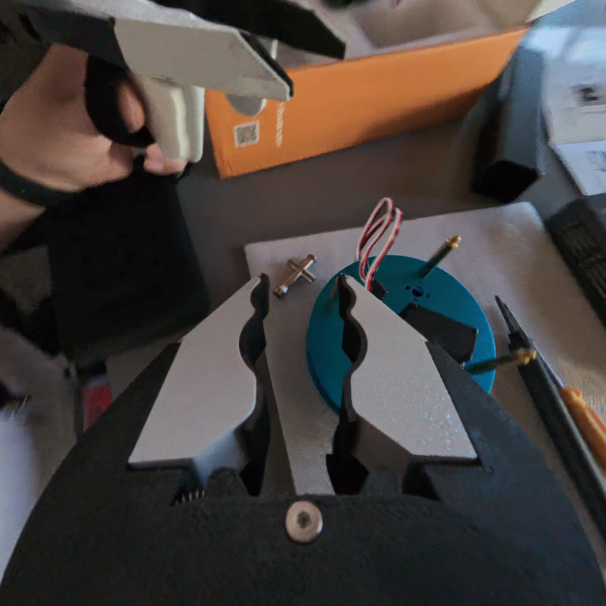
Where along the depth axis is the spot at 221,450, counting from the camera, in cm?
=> approx. 6.6 cm
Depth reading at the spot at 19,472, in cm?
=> approx. 21.4 cm
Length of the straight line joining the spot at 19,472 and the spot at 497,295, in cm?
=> approx. 38.1 cm
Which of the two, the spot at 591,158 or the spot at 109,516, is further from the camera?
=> the spot at 591,158
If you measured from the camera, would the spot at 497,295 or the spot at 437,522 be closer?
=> the spot at 437,522
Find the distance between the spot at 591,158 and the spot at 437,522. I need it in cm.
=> approx. 45.1 cm
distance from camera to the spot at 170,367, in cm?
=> approx. 8.6 cm
